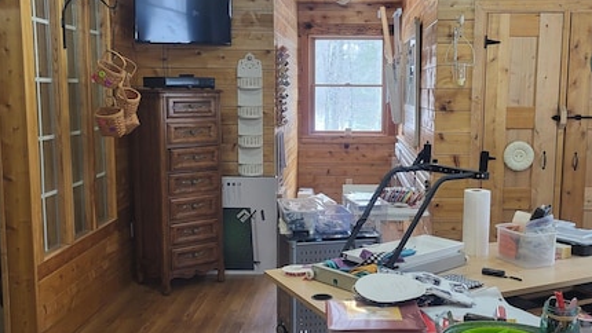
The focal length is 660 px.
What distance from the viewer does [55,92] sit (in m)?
3.86

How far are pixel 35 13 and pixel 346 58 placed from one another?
547 centimetres

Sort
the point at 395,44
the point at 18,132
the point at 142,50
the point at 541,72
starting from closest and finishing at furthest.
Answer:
the point at 18,132 → the point at 541,72 → the point at 142,50 → the point at 395,44

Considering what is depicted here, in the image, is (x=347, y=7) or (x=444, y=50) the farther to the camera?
(x=347, y=7)

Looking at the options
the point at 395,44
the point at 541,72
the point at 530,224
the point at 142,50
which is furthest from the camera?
the point at 395,44

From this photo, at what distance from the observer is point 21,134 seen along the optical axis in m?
3.42

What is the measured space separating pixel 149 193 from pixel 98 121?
97 cm

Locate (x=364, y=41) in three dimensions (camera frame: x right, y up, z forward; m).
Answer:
(0.90, 1.63, 8.66)

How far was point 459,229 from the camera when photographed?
4.58m

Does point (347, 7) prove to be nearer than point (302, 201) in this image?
No

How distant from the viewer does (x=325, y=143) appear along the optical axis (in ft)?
28.5

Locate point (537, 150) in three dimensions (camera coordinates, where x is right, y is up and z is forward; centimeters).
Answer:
(166, 11, 446)

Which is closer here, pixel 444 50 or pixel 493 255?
pixel 493 255

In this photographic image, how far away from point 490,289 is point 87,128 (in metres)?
2.86

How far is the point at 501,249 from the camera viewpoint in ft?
9.29

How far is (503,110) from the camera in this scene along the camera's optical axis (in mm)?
4459

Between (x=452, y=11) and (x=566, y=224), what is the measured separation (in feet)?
6.03

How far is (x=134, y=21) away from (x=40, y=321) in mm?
2406

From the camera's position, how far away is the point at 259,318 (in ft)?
14.0

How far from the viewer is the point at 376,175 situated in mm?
8623

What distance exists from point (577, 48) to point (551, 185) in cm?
94

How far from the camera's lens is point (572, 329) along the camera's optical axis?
1644mm

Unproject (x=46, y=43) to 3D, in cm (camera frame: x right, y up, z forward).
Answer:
(-141, 70, 383)
